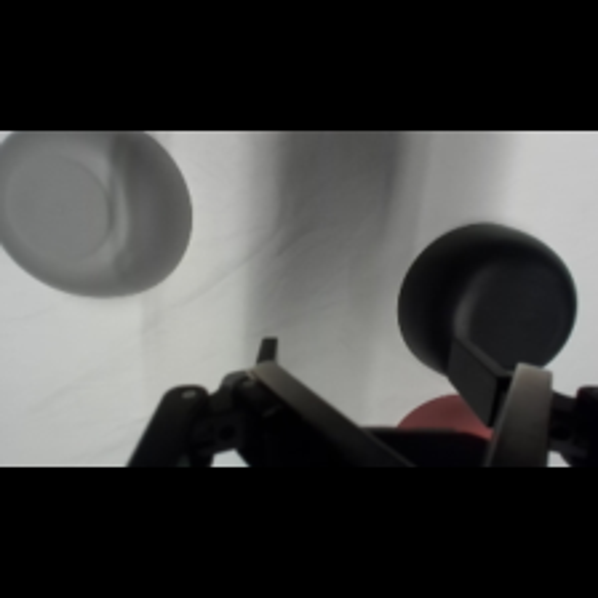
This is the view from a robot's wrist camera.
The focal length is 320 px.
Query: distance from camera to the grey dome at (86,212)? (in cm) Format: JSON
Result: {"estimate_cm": 25.8}
